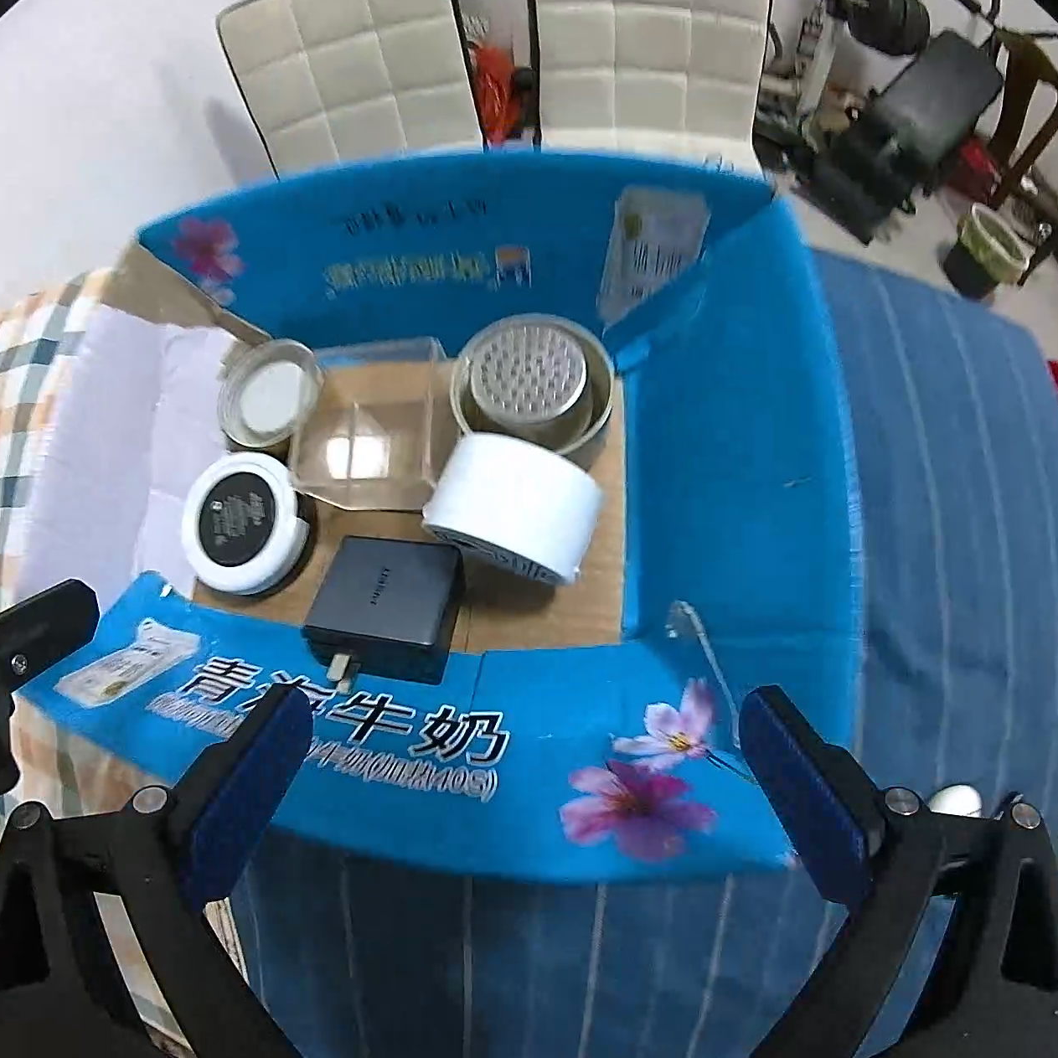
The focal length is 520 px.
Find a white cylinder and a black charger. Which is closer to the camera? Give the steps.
White cylinder: at (516, 509), depth ≈ 16.2 cm
Black charger: at (388, 607), depth ≈ 18.5 cm
Compare the depths: 16.2 < 18.5
Answer: white cylinder
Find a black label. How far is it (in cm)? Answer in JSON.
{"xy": [241, 523], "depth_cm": 21.2}
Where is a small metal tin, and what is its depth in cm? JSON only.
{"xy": [270, 396], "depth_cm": 22.7}
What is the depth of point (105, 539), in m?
0.200
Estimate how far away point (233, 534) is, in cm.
21.1
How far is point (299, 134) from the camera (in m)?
0.629
